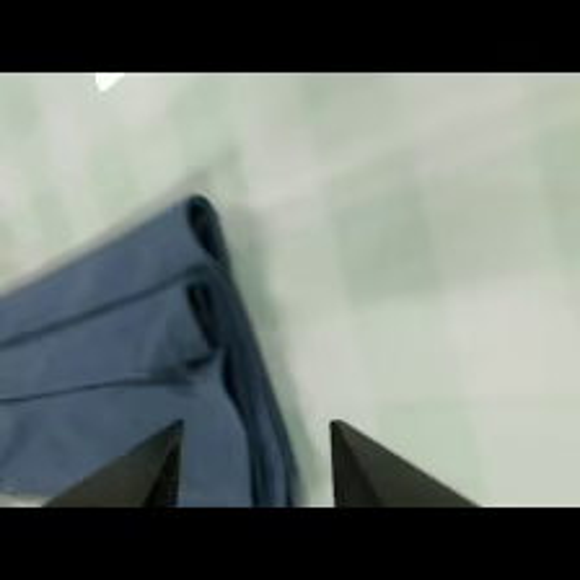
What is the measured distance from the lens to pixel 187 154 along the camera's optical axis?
28.5cm

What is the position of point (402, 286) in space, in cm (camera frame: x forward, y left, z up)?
(22.0, -5.6, 1.3)

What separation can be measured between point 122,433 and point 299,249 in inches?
7.41

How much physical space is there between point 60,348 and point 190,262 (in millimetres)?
153

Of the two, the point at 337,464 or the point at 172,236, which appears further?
the point at 172,236

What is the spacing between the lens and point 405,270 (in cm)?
21.8

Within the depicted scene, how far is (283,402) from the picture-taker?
10.97 inches

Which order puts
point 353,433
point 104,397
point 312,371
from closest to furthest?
1. point 353,433
2. point 312,371
3. point 104,397

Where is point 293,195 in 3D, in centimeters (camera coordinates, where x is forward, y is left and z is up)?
(24.6, -1.7, 5.3)

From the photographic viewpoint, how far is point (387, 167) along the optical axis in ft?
0.701

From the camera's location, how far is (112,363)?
36.1cm

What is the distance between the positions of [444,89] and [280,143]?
0.072 m

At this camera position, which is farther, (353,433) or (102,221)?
(102,221)

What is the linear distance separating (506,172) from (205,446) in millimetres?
205

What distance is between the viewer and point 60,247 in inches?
15.49

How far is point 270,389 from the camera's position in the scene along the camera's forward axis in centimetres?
28.1

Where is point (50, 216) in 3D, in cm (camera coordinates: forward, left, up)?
(39.4, 13.4, 7.0)

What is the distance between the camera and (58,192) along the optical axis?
0.380m

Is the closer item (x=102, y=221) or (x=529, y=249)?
(x=529, y=249)

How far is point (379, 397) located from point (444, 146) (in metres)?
0.099

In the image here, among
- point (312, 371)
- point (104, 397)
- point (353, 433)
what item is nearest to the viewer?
point (353, 433)

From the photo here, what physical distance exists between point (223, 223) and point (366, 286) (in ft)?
0.267

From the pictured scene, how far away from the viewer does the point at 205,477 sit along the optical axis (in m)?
0.326
